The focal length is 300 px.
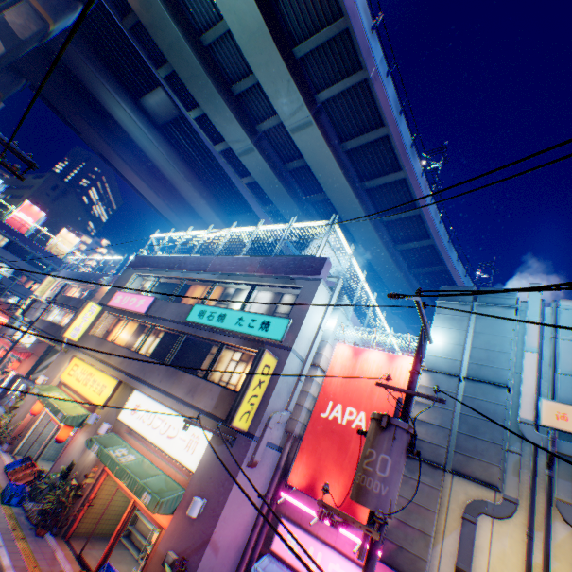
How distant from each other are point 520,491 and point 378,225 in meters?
21.0

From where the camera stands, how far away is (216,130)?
25.0m

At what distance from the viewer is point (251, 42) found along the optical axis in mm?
16607

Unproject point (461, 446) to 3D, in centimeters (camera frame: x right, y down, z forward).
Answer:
(454, 416, 774)

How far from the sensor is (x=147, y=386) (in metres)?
12.9

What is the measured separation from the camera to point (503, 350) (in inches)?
338

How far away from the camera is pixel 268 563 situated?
8.84 metres

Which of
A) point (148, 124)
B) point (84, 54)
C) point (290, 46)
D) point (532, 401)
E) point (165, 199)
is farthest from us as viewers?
point (165, 199)

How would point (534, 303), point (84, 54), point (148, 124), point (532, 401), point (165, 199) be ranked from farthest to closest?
1. point (165, 199)
2. point (148, 124)
3. point (84, 54)
4. point (534, 303)
5. point (532, 401)

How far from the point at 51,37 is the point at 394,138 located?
24.2 meters

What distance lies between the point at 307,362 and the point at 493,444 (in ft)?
18.8

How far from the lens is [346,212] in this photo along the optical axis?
24.3 m

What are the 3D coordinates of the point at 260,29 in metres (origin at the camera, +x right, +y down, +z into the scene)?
(-1.33, -13.25, 15.93)

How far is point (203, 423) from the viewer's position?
10368mm

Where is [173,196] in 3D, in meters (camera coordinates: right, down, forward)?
(-13.99, -11.10, 37.78)

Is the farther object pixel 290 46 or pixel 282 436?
pixel 290 46

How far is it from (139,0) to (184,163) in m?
14.7

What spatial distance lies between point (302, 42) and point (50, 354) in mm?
29178

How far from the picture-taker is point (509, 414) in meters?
7.93

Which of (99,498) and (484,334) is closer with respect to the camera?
(484,334)

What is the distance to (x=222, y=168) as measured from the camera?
29991 mm

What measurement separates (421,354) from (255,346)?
6001mm

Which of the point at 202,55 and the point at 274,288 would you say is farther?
the point at 202,55
